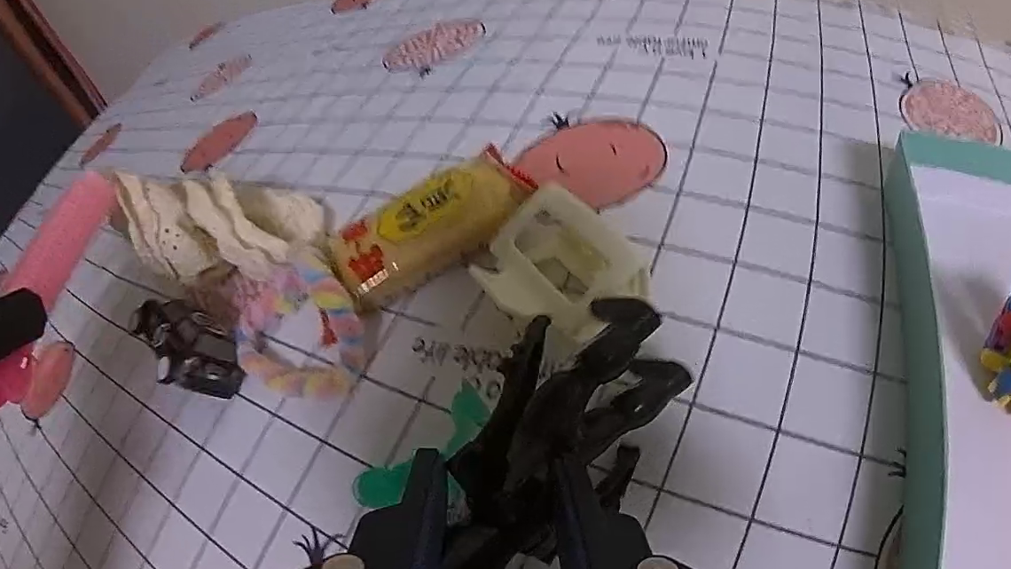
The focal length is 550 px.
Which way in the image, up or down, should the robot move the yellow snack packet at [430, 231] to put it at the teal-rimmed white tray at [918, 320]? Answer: down
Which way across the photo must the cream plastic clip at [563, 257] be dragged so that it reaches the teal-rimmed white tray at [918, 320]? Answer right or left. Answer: right
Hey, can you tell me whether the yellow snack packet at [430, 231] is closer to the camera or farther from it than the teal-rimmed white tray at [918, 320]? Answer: farther
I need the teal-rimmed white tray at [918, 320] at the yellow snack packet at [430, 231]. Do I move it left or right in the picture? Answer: left
